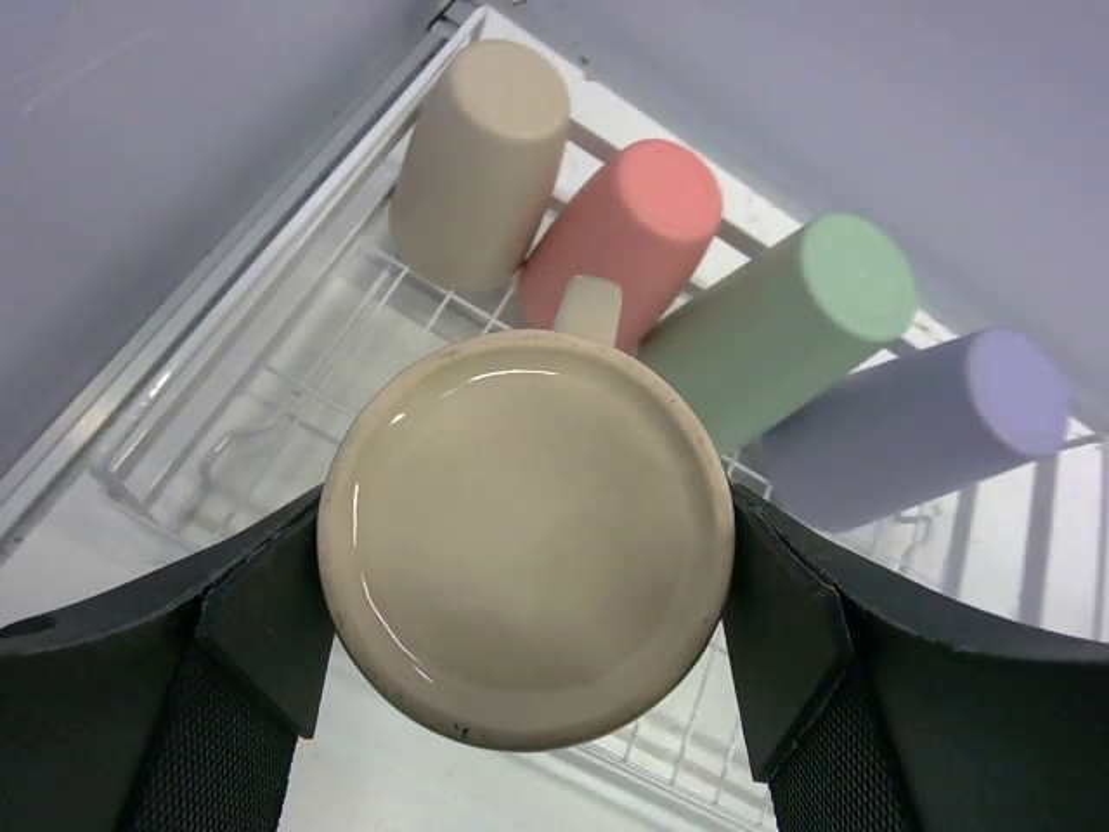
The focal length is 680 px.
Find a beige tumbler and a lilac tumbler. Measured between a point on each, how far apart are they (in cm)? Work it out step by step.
Beige tumbler: pixel (482, 160), depth: about 27.9 cm
Lilac tumbler: pixel (945, 416), depth: about 29.2 cm
Difference across the image: about 22.6 cm
Depth difference = 29.2 - 27.9 = 1.3 cm
Distance = sqrt(difference across the image^2 + depth difference^2) = sqrt(22.6^2 + 1.3^2) = 22.6 cm
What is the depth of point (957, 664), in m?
0.06
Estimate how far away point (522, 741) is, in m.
0.11
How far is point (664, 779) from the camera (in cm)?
35.8
